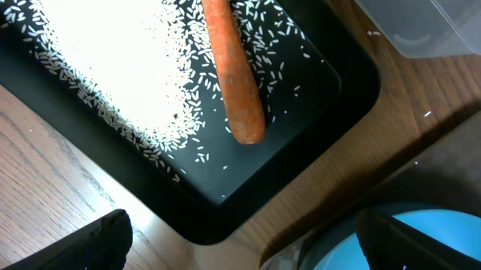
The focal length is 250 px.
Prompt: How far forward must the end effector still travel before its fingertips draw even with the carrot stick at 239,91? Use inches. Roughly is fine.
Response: 4

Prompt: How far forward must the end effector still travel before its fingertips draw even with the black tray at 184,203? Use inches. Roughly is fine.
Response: 4

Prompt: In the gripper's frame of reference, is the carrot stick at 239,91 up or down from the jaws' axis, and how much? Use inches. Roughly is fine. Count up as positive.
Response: 1

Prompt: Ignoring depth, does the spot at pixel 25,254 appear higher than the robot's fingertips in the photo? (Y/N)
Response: N

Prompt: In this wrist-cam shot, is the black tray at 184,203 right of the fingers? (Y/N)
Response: N

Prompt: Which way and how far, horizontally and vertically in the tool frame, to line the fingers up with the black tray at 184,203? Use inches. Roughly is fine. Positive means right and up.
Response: -2, -3

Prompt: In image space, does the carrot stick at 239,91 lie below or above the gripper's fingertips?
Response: above

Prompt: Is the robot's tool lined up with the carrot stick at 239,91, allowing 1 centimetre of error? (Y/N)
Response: N

